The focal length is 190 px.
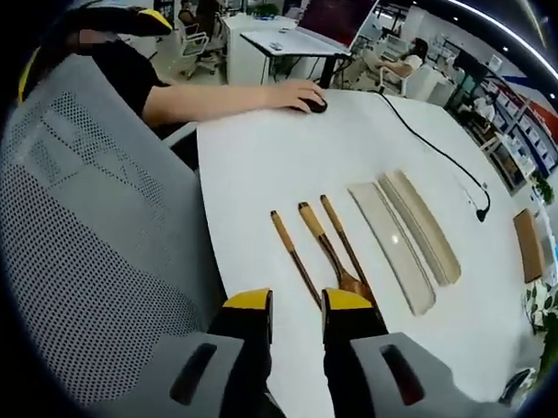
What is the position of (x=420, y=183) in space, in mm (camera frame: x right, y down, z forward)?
(302, -54, 335)

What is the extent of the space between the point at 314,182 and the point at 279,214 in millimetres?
82

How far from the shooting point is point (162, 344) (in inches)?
1.90

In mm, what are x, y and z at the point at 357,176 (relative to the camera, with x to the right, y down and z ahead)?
(137, -57, 320)

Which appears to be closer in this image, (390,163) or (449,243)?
(449,243)

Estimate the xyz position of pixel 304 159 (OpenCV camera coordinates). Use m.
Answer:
(0.044, -0.086, 0.328)

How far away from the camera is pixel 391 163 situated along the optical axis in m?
0.353

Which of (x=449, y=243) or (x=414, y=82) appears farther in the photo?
(x=414, y=82)

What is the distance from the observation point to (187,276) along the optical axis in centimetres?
21.3

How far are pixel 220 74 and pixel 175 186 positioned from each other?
8.674ft

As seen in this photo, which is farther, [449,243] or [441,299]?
[449,243]

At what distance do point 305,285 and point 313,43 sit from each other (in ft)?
2.154

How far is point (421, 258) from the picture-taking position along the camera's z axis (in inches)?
9.74

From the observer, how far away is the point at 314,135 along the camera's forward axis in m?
0.365

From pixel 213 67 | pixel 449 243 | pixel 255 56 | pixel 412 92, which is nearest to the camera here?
pixel 449 243

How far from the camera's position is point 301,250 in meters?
0.246

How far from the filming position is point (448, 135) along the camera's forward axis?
50.4cm

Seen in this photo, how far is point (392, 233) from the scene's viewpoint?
0.267 meters

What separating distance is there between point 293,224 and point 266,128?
0.212 metres

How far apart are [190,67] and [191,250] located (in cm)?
303.5

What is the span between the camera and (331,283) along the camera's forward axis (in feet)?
0.740

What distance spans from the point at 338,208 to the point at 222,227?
0.171 m

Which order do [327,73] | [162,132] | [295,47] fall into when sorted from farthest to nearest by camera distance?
[327,73] → [162,132] → [295,47]
